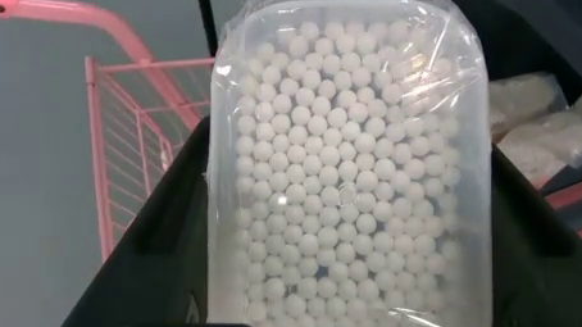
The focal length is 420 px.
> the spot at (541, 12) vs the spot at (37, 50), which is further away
The spot at (37, 50).
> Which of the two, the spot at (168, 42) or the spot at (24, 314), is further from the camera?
The spot at (168, 42).
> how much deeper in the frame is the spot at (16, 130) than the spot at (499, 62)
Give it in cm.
Roughly 57.2 centimetres.
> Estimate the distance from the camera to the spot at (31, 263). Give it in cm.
Roughly 119.7 centimetres.
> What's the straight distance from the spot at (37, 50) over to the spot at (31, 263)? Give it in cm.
Roughly 76.2 centimetres.
